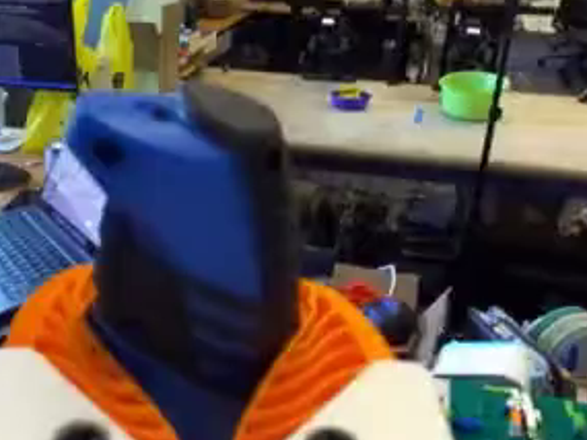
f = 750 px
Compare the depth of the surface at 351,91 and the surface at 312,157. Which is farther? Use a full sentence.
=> For the surface at 351,91 versus the surface at 312,157, the deeper object is the surface at 351,91.
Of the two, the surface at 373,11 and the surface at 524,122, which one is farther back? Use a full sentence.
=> For the surface at 373,11 versus the surface at 524,122, the deeper object is the surface at 373,11.
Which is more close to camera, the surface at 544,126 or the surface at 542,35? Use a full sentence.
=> Depth-wise, of the surface at 544,126 and the surface at 542,35, the nearer is the surface at 544,126.
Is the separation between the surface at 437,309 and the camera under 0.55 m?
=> nope
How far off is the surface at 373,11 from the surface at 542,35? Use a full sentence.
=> The estimated distance from the surface at 373,11 to the surface at 542,35 is 2.34 m.
